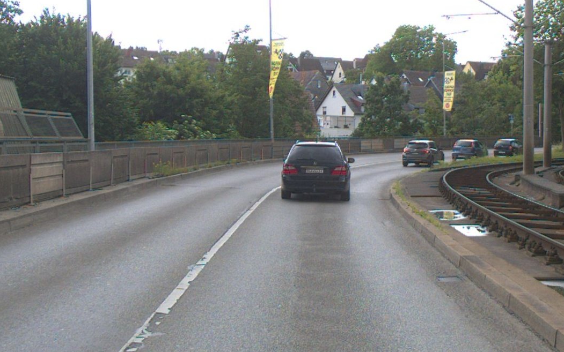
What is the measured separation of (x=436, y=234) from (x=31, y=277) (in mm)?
6294

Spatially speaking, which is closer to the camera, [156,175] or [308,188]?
[308,188]

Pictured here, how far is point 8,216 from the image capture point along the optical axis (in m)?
14.4

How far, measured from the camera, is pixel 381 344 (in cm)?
672

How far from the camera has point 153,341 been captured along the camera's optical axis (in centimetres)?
678

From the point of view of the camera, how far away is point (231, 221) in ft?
54.1

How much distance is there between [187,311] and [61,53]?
42510 millimetres

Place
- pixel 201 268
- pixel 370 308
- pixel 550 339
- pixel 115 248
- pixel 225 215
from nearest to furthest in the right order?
pixel 550 339 < pixel 370 308 < pixel 201 268 < pixel 115 248 < pixel 225 215

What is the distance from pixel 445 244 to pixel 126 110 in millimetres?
39342

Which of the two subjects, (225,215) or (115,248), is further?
(225,215)

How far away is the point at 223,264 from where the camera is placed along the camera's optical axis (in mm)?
10770

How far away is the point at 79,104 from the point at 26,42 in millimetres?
5385

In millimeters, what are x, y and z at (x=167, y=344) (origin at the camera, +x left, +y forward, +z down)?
(874, 6732, 1228)

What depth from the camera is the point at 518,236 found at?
40.7ft

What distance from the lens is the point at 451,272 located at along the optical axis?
10416 mm

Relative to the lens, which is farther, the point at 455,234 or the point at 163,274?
the point at 455,234

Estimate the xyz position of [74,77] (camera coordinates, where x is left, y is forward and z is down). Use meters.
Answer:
(11.45, 48.22, -5.21)

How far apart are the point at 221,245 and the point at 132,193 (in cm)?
1032

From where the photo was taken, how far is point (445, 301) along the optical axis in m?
8.46

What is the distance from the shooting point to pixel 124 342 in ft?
21.8

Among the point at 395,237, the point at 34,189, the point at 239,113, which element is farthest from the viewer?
the point at 239,113

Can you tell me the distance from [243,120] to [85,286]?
175ft

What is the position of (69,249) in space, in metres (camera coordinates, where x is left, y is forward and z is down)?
(2.89, 12.02, 0.95)
